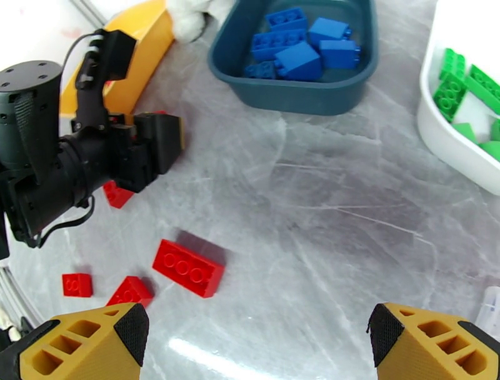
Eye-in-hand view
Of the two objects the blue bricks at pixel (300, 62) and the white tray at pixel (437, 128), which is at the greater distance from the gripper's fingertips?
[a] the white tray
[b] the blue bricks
[b] the blue bricks
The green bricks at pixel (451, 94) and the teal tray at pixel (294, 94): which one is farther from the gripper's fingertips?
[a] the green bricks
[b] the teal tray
[a] the green bricks
